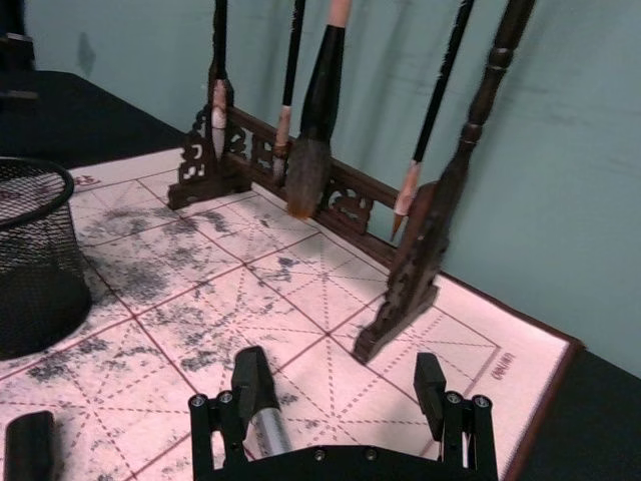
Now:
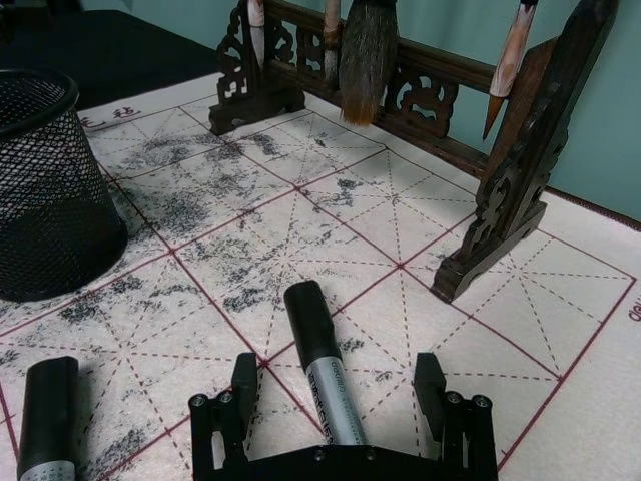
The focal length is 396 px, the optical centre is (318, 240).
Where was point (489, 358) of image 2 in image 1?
[392, 408]
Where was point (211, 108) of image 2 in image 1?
[171, 187]
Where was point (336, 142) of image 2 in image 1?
[277, 224]
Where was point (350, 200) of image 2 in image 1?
[288, 276]
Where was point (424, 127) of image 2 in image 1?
[349, 225]
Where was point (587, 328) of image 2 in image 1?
[463, 385]
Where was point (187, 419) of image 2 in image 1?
[151, 463]
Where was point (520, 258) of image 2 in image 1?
[419, 329]
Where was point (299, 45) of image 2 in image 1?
[253, 147]
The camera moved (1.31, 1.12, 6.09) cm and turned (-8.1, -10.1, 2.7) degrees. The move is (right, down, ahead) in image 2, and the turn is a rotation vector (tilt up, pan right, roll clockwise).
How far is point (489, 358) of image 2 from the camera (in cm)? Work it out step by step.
Same point in image 1: (392, 408)
Lens distortion: small
With the camera's turn undone = (392, 408) rotated by (8.1, 10.1, -2.7) degrees = (469, 347)
Shift in x = 469 - 489 = -20 px
Pixels from centre = 469 - 318 = 151 px
Depth = (focal length * move right - pixels from centre * move ahead) / shift = (396 * 1.31 - 151 * 6.09) / (-20) = (518.76 - 919.59) / (-20) = -400.83 / (-20) = 20.0 cm
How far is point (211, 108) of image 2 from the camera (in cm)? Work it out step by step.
Same point in image 1: (171, 187)
Lens distortion: small
With the camera's turn undone = (171, 187) rotated by (8.1, 10.1, -2.7) degrees = (240, 138)
Shift in y = 138 - 108 = 30 px
Pixels from centre = 138 - 240 = -102 px
Depth = (focal length * move down - pixels from centre * move ahead) / shift = (396 * 1.12 - (-102) * 6.09) / 30 = (443.52 - (-621.18)) / 30 = 1064.7 / 30 = 35.5 cm
